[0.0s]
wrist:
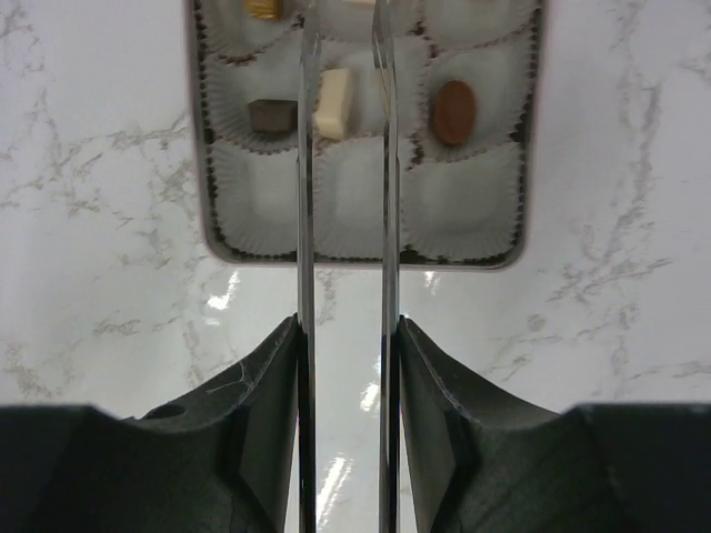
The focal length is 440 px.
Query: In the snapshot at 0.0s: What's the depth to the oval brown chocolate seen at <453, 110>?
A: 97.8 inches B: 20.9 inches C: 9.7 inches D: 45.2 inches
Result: C: 9.7 inches
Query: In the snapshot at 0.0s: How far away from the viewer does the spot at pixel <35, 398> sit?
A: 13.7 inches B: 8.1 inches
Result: A: 13.7 inches
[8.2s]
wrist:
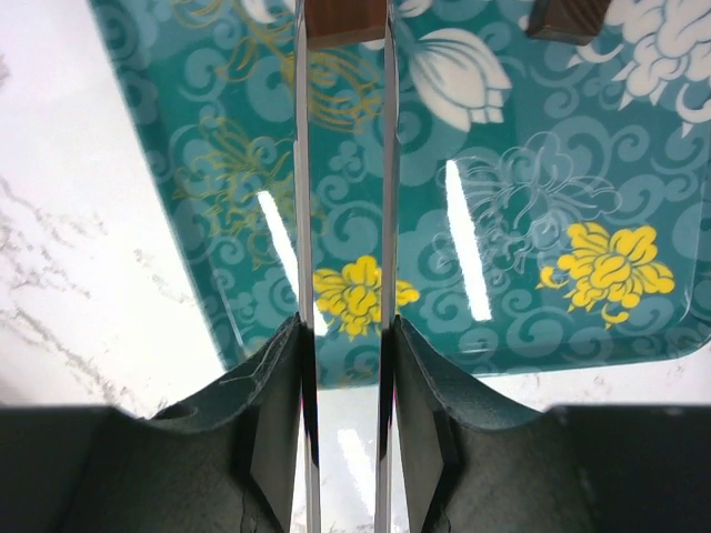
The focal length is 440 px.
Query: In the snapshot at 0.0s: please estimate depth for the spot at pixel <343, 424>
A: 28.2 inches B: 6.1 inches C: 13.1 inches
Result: C: 13.1 inches
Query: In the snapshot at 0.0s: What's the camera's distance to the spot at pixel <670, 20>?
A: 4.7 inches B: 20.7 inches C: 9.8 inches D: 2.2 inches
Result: C: 9.8 inches
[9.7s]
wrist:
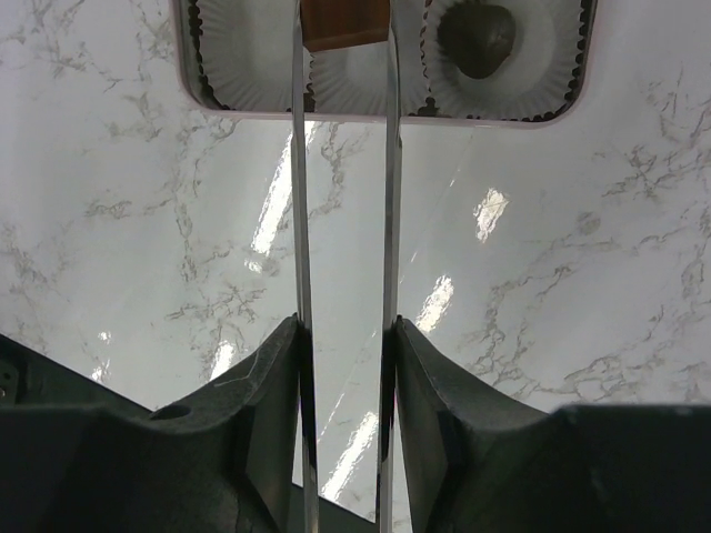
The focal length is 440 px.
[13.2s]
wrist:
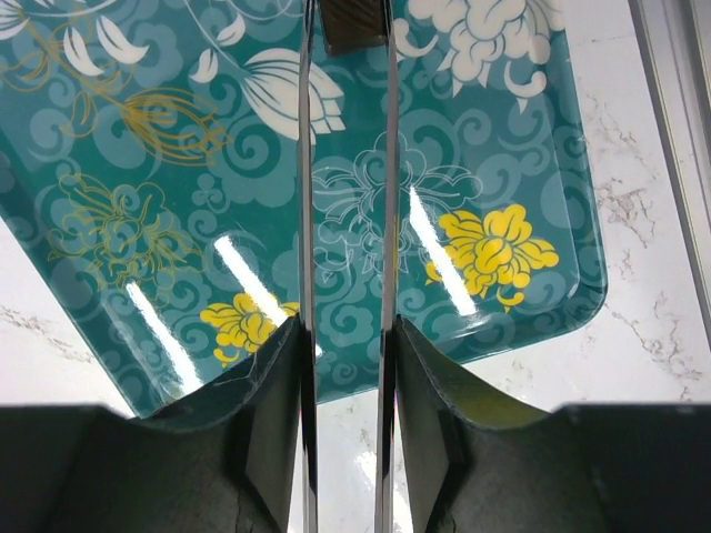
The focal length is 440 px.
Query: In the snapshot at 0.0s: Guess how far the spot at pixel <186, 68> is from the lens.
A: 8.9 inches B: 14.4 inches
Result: A: 8.9 inches
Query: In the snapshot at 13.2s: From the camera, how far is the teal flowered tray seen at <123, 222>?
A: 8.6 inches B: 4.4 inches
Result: A: 8.6 inches
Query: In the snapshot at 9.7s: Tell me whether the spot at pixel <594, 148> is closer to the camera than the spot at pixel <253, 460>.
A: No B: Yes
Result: A: No
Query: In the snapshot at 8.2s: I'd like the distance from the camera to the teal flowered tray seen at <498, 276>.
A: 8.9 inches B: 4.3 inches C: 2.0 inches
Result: A: 8.9 inches
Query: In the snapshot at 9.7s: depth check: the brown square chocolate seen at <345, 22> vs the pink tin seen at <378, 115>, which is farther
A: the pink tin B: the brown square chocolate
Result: A: the pink tin
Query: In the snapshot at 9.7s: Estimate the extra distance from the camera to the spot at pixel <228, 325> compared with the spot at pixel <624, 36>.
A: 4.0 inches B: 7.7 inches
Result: A: 4.0 inches
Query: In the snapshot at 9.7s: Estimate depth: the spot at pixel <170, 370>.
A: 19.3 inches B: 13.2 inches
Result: B: 13.2 inches
